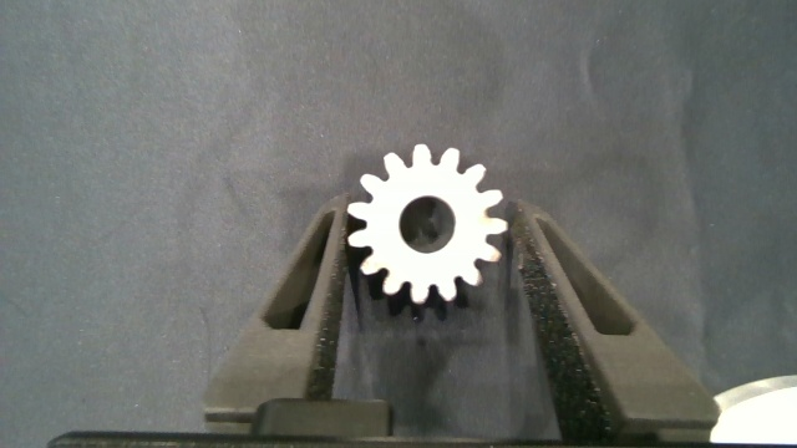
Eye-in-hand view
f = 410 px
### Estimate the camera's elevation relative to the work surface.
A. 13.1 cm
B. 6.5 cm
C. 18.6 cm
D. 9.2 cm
A

